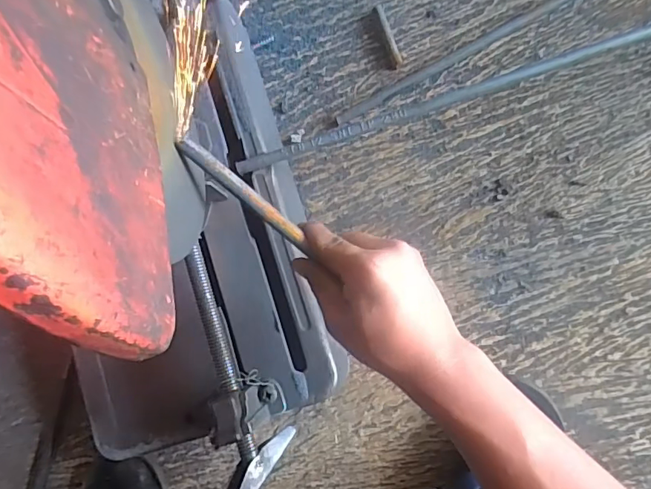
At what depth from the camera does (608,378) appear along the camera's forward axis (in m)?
0.51

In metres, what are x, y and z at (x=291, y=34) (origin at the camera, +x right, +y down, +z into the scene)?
(-0.039, -0.238, 0.570)

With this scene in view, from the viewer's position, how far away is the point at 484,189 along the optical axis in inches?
20.86

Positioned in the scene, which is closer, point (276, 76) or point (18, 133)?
point (18, 133)

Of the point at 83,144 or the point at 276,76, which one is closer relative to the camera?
the point at 83,144

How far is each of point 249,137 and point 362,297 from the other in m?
0.25

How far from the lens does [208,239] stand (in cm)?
48.7

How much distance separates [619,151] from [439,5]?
0.24 meters

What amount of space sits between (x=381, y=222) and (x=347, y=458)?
25.2 centimetres

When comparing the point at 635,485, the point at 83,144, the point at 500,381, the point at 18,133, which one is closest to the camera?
the point at 18,133

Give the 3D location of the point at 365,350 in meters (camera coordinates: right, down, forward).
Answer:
(0.025, 0.067, 0.316)

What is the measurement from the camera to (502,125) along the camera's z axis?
0.53 m

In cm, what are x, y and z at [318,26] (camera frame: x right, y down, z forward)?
(-0.8, -24.5, 56.6)

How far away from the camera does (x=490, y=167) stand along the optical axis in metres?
0.53

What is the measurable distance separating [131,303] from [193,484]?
0.44m

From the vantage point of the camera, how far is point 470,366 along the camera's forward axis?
309mm

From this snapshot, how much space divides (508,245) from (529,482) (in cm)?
29.0

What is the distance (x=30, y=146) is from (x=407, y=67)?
1.538ft

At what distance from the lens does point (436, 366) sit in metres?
0.30

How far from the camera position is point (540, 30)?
534 mm

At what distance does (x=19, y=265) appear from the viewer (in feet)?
0.45

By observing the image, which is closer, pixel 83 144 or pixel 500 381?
pixel 83 144

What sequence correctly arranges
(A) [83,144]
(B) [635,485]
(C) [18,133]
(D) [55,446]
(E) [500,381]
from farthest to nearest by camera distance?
1. (D) [55,446]
2. (B) [635,485]
3. (E) [500,381]
4. (A) [83,144]
5. (C) [18,133]
